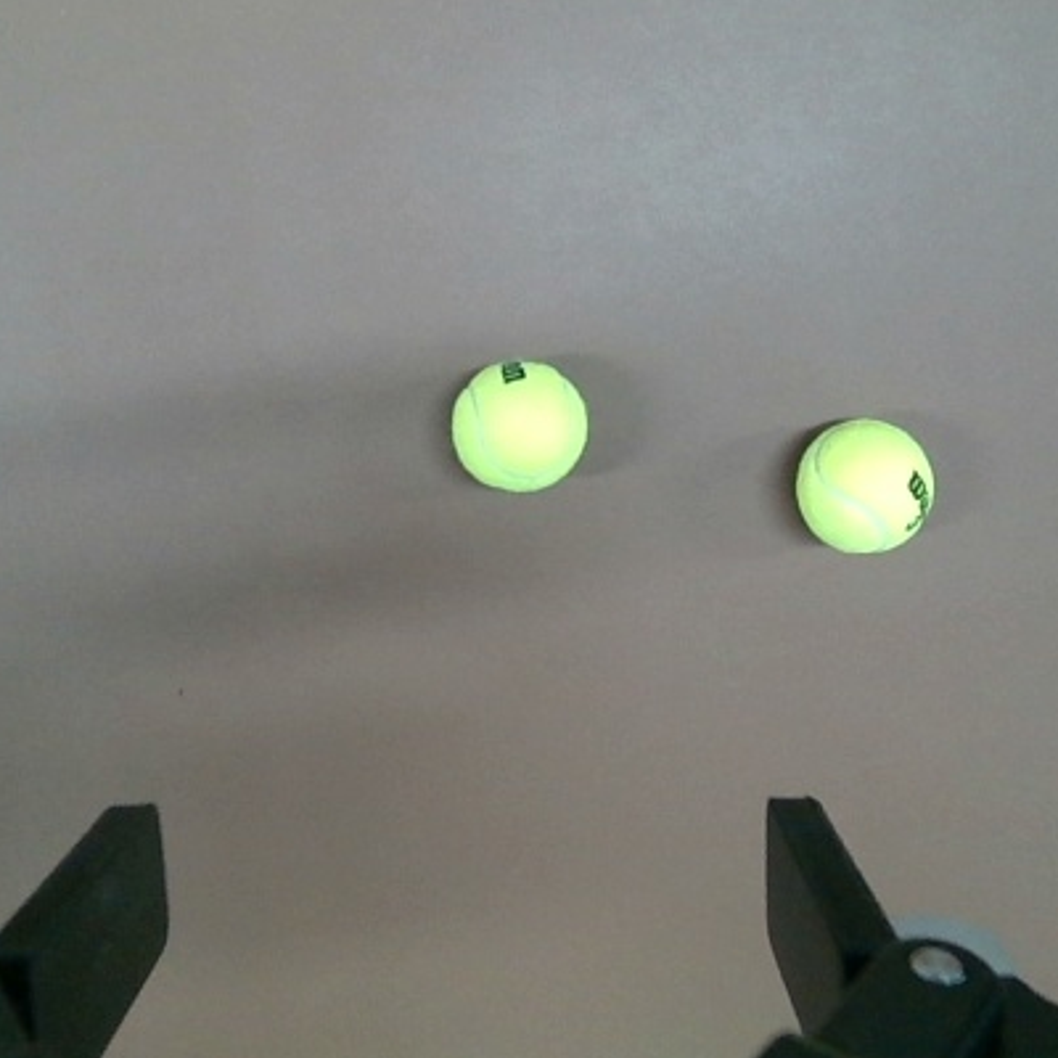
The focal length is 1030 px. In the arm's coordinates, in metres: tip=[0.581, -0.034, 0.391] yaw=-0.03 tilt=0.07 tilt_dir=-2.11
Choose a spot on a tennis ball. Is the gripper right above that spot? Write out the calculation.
Tennis ball: at (517, 421)
Where the gripper would land: (526, 447)
Offset right in the picture ~ -0.004 m
Offset up in the picture ~ 0.012 m
Picture right, in the arm's axes = (cos(yaw), sin(yaw)) = (cos(-0.03), sin(-0.03)) = (1.000, -0.030)
Picture up, in the arm's axes = (-sin(yaw), cos(yaw)) = (0.030, 1.000)
Move = offset right * picture right + offset up * picture up = -0.004 * (1.000, -0.030) + 0.012 * (0.030, 1.000) = (-0.004, 0.012) m
Target = tip + move = (0.581, -0.034) + (-0.004, 0.012) = (0.577, -0.022) m
Distance to move = sqrt((-0.004)**2 + 0.012**2) = 0.013 m
Lined up (within 0.02 m)? 0.013 < 0.02, so yes
